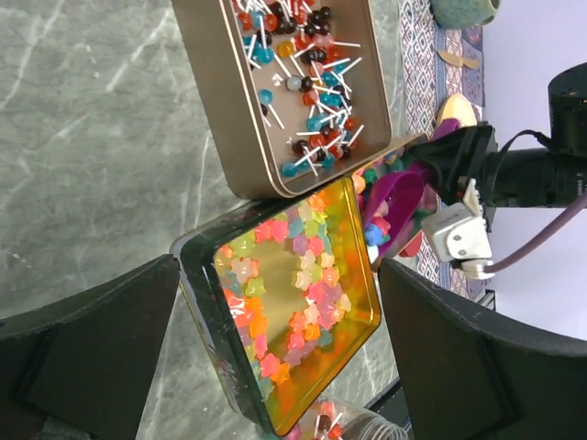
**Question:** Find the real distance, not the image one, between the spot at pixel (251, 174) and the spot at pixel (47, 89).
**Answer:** 13.9 cm.

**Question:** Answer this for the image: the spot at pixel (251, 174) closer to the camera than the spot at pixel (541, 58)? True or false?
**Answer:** True.

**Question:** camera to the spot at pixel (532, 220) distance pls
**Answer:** 78.8 cm.

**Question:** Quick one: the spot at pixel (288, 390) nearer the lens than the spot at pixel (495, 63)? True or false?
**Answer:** True.

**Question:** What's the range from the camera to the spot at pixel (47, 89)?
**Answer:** 20.8 cm.

